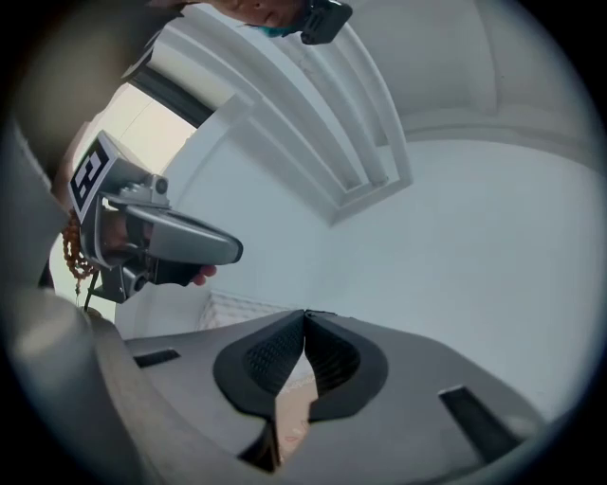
How far away does the surface at 398,189 sit from the point where this was shot?
A) 907 mm
B) 297 mm
C) 170 mm
D) 519 mm
A) 907 mm

What is the direct line distance between the surface at 413,257 and the surface at 180,282?
A) 1667 mm
B) 928 mm
B) 928 mm

how far away is the surface at 180,282 from the camera in this shot
A) 287 mm
B) 613 mm
C) 134 mm
D) 63 mm
C) 134 mm

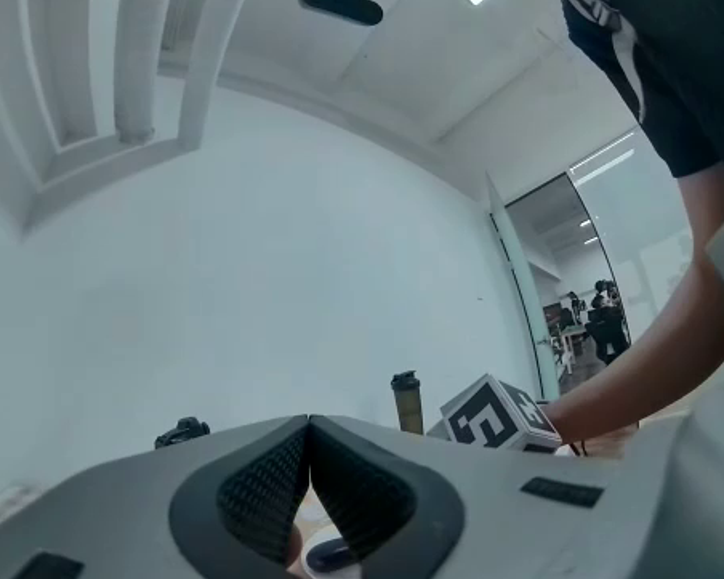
How far away does the surface at 444,212 sit from the point where this was shot?
A) 239 mm
B) 964 mm
C) 1936 mm
D) 480 mm
C) 1936 mm

What is the direct line distance between the surface at 285,472 and the surface at 535,329?
A) 2862 mm
B) 13393 mm
C) 6191 mm
A) 2862 mm

how far away is the surface at 535,329 from the camera in this shot
A) 2267 mm
B) 875 mm
C) 1408 mm
D) 543 mm
A) 2267 mm

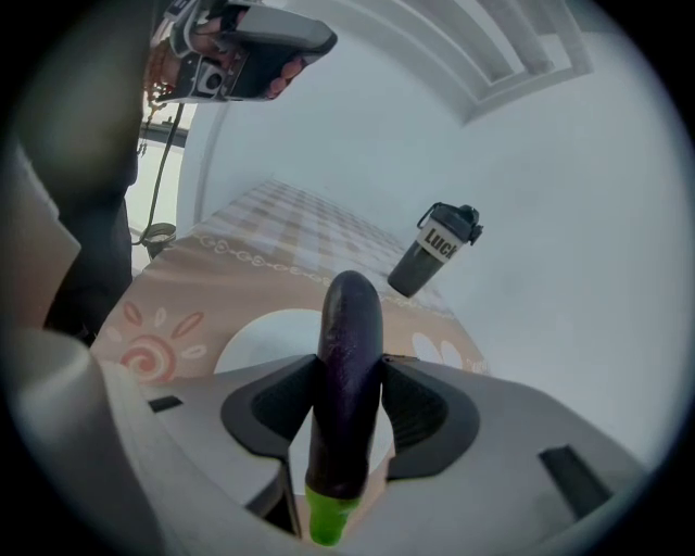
How far away does the surface at 209,287 sit from the point where this was shot?
A) 138 mm
B) 260 mm
C) 492 mm
A) 138 mm

What is the direct line distance between the surface at 452,242 and the surface at 256,140?
A) 367 mm
B) 532 mm
C) 772 mm
D) 1120 mm
C) 772 mm

how far away is the surface at 497,280 from the camera in this shot
A) 511 mm
B) 354 mm
C) 736 mm
D) 246 mm
B) 354 mm

